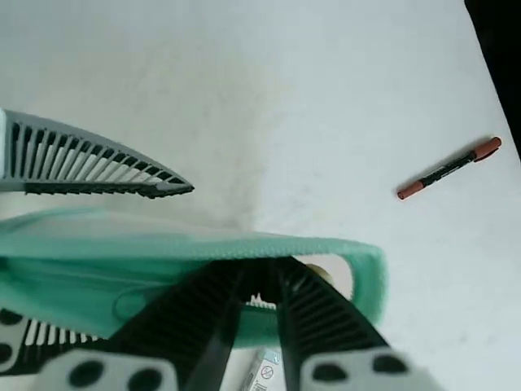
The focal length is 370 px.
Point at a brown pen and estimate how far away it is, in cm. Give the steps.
Location: (487, 148)
Endpoints: (400, 198), (500, 141)
Span in pixels = √((500 − 400)² + (198 − 141)²) = 115 px
Real span ≈ 9.0 cm
Distance from the camera = focal length × real span / span in pixels = 370 × 9.0 / 115 = 29.0 cm
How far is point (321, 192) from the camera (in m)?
0.28
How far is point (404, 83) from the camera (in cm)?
27.3
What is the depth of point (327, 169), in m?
0.27
